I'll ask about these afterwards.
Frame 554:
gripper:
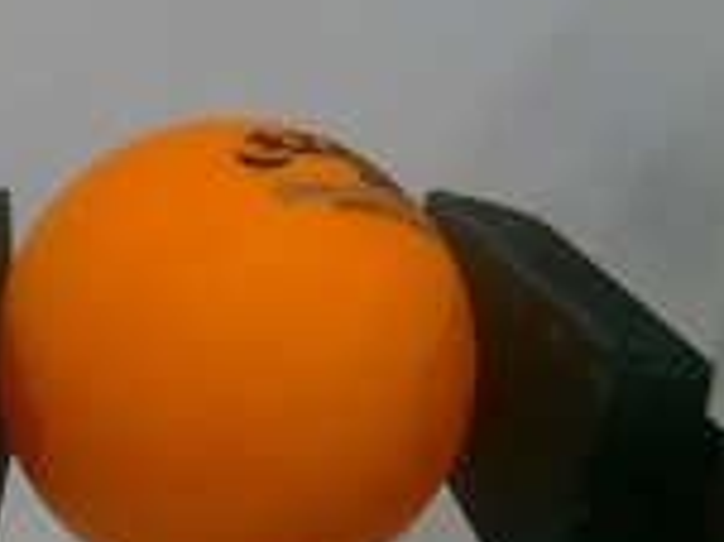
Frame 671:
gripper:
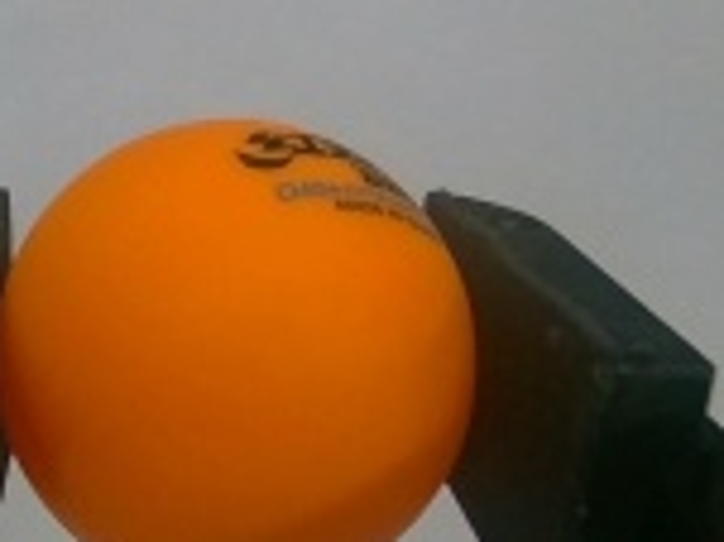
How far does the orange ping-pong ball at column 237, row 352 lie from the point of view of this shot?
Roughly 8.0 cm from the viewpoint.

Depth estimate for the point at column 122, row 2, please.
Roughly 31.3 cm from the viewpoint.

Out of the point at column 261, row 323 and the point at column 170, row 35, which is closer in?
the point at column 261, row 323

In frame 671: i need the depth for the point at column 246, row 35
Somewhere near 31.9 cm.

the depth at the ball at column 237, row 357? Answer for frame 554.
8.0 cm, roughly.

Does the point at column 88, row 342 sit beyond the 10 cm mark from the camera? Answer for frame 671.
No.

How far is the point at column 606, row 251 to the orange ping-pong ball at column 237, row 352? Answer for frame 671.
Somewhere around 24.5 cm.

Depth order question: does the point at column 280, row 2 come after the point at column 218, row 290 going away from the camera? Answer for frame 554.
Yes.

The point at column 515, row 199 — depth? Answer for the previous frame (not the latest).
I'd say 30.8 cm.

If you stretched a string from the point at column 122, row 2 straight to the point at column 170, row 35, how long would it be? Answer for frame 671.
Somewhere around 1.9 cm.

